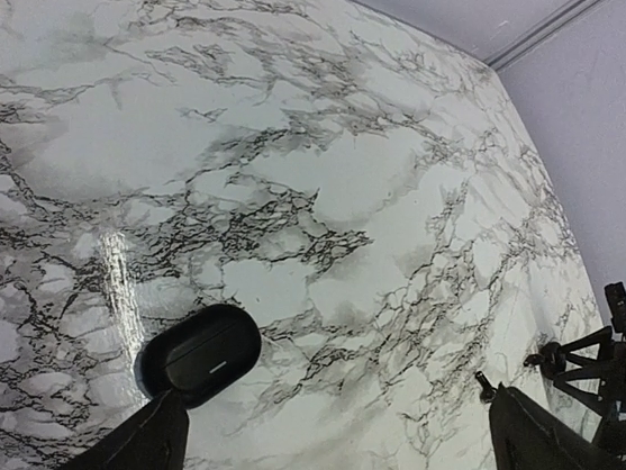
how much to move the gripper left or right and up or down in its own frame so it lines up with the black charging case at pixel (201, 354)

6.4 centimeters to the left, 3.8 centimeters down

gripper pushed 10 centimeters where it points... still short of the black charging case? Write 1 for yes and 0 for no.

0

